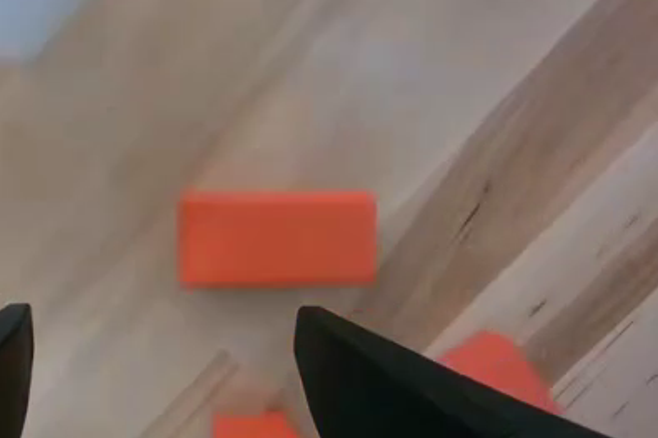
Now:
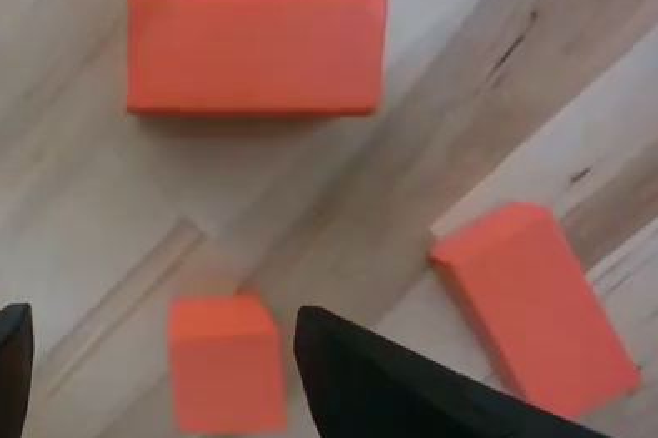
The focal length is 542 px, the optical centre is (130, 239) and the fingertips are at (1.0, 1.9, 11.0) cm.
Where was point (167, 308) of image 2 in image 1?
[211, 423]
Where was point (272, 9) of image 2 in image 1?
[291, 212]
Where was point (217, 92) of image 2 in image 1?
[251, 271]
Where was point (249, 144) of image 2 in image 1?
[272, 293]
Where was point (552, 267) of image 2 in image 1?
[521, 385]
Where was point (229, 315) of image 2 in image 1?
[261, 430]
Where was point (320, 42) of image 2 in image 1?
[329, 233]
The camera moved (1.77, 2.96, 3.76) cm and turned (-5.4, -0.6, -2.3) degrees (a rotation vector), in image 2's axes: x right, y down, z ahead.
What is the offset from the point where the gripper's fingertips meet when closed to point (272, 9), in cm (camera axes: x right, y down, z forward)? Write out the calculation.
In image 1: (291, 212)
Lens distortion: small
With the camera's turn undone = (291, 212) rotated by (5.4, 0.6, 2.3) degrees = (301, 167)
Parallax in y = 167 - 9 = 158 px
Pixels from centre = 167 - 239 = -72 px
Depth = (focal length * move down - pixels from centre * move ahead) / parallax = (542 * 2.96 - (-72) * 3.76) / 158 = (1604.32 - (-270.72)) / 158 = 1875.04 / 158 = 11.9 cm
Right of the camera = (x - centre x) * depth / focal length = (272 - 130) * 11.9 / 542 = 3.1 cm
Down from the camera = (y - centre y) * depth / focal length = (9 - 239) * 11.9 / 542 = -5.0 cm
Offset = (right, down, depth) - fingertips = (3.1, -5.0, 11.9) - (1.0, 1.9, 11.0) = (2.1, -6.9, 0.9) cm
Between the fingers? no
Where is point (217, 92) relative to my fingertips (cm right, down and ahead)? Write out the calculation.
In image 1: (251, 271)
Lens distortion: small
With the camera's turn undone = (251, 271) rotated by (5.4, 0.6, 2.3) degrees = (256, 225)
Parallax in y = 225 - 92 = 133 px
Pixels from centre = 225 - 239 = -14 px
Depth = (focal length * move down - pixels from centre * move ahead) / parallax = (542 * 2.96 - (-14) * 3.76) / 133 = (1604.32 - (-52.64)) / 133 = 1656.96 / 133 = 12.5 cm
Right of the camera = (x - centre x) * depth / focal length = (217 - 130) * 12.5 / 542 = 2.0 cm
Down from the camera = (y - centre y) * depth / focal length = (92 - 239) * 12.5 / 542 = -3.4 cm
Offset = (right, down, depth) - fingertips = (2.0, -3.4, 12.5) - (1.0, 1.9, 11.0) = (1.0, -5.3, 1.5) cm
Between the fingers? no
